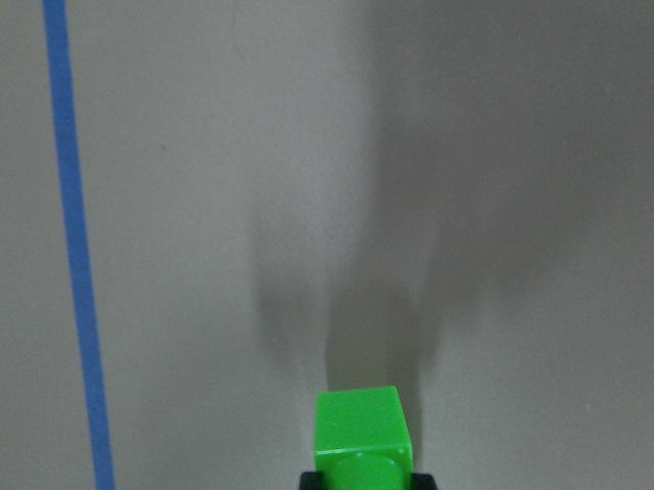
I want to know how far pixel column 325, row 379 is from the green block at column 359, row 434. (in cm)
About 5.4 centimetres, straight-line.
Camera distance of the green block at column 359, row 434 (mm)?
Around 154 millimetres.
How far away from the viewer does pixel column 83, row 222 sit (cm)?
About 21.0 centimetres.
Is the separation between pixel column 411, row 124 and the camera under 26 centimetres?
yes
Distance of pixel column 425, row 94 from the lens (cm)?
About 18.4 centimetres.
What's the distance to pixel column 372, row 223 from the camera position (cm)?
The depth is 19.5 centimetres.
